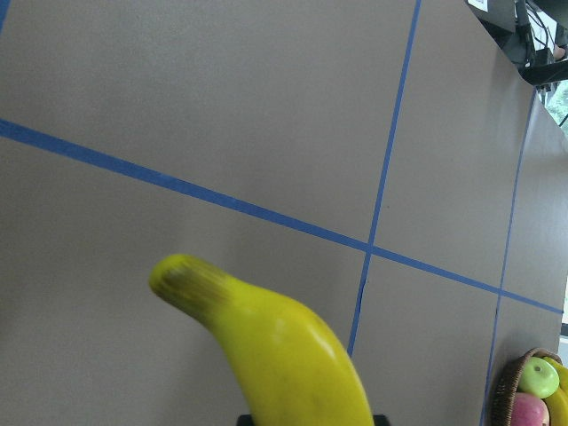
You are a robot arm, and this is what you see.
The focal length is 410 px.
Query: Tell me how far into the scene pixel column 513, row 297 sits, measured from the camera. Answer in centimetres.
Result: about 78.3 cm
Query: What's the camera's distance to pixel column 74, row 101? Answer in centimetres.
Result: about 27.3 cm
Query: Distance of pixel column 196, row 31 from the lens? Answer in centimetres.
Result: about 32.8 cm
